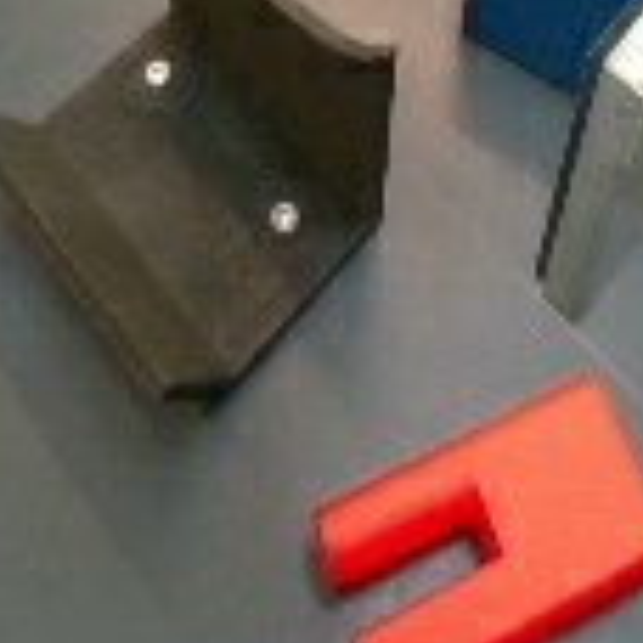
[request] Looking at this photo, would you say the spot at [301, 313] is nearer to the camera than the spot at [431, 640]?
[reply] No
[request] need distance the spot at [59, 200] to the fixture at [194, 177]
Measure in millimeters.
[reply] 52 mm
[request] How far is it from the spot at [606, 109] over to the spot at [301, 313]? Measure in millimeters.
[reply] 219 mm
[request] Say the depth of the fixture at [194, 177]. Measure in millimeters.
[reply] 340 mm
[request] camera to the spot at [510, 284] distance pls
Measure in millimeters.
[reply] 332 mm
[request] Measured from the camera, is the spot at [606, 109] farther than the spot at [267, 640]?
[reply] No
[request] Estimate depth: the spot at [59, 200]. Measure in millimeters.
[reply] 315 mm
